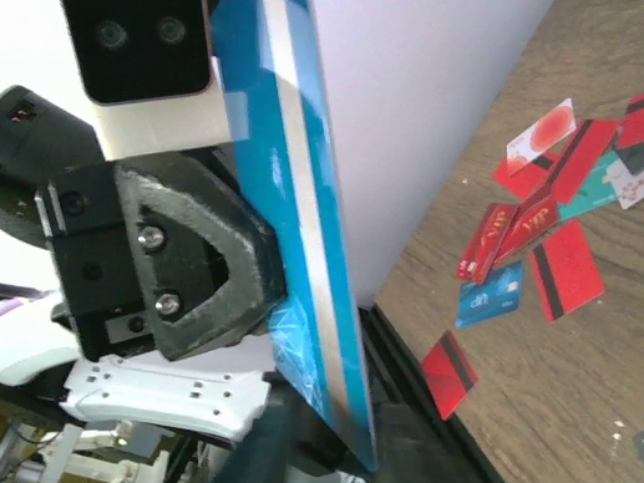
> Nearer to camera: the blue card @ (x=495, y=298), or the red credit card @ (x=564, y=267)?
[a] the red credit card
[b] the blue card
[a]
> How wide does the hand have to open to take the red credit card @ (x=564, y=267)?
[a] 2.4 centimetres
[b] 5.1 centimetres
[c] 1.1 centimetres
[b]
